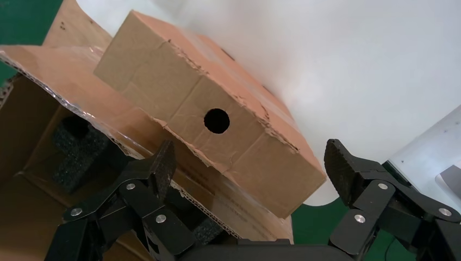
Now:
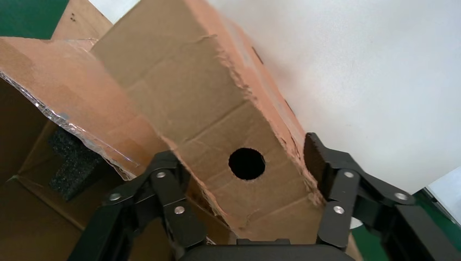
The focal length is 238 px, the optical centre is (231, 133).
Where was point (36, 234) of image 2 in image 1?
[43, 222]
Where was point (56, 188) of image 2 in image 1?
[59, 182]
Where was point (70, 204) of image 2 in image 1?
[72, 196]
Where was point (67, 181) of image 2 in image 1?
[69, 174]
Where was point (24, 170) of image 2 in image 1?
[29, 166]
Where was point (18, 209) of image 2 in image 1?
[25, 201]
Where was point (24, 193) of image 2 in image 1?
[30, 187]
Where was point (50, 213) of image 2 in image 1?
[54, 204]
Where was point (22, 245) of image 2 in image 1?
[31, 231]
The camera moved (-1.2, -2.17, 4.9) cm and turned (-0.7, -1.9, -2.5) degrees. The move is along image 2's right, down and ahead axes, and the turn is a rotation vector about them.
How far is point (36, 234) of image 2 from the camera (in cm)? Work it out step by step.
Same point in image 1: (43, 222)
Lens distortion: small
With the camera's turn undone = (43, 222) rotated by (0.7, 1.9, 2.5) degrees = (53, 209)
Shift in y = 209 − 234 = -25 px
Pixels from centre = 209 − 133 = 76 px
Depth = (focal length × move down − pixels from centre × move ahead) / shift = (238 × (-2.17) − 76 × 4.9) / (-25) = (-516.46 − 372.4) / (-25) = -888.86 / (-25) = 35.6 cm
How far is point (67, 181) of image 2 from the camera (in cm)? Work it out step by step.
Same point in image 1: (69, 174)
Lens distortion: small
With the camera's turn undone = (69, 174) rotated by (0.7, 1.9, 2.5) degrees = (79, 163)
Shift in y = 163 − 181 = -18 px
Pixels from centre = 163 − 133 = 30 px
Depth = (focal length × move down − pixels from centre × move ahead) / shift = (238 × (-2.17) − 30 × 4.9) / (-18) = (-516.46 − 147) / (-18) = -663.46 / (-18) = 36.9 cm
